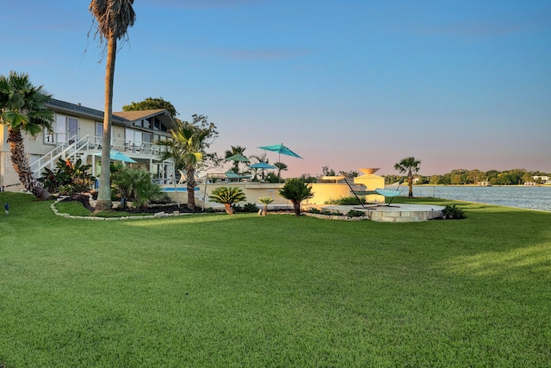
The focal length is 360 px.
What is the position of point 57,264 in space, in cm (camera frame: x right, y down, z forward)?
(-396, 145, 650)

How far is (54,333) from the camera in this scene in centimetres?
355

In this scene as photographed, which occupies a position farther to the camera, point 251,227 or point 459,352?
point 251,227

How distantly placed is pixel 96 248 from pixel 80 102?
961 inches

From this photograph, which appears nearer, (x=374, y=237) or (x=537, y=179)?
(x=374, y=237)

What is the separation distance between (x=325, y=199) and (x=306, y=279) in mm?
14440

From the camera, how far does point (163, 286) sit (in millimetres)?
5102

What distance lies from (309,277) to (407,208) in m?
11.4

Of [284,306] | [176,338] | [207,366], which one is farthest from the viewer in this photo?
[284,306]

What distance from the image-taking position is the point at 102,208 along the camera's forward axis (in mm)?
15156

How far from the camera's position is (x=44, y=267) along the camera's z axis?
624cm

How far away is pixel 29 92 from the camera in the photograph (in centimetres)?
1545

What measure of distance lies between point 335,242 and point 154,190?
10.5 meters

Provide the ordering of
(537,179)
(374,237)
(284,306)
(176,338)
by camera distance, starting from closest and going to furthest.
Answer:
1. (176,338)
2. (284,306)
3. (374,237)
4. (537,179)

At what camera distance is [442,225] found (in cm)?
1244

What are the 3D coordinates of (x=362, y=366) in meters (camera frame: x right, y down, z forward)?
(0.70, 1.47, 2.88)

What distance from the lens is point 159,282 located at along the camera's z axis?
17.5ft

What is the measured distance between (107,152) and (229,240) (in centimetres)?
928

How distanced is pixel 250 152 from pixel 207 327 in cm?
3580

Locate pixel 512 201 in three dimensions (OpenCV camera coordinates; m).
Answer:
(23.38, 1.70, 35.28)

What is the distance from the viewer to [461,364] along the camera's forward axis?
2.92m

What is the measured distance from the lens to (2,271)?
19.6ft

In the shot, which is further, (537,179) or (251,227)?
(537,179)
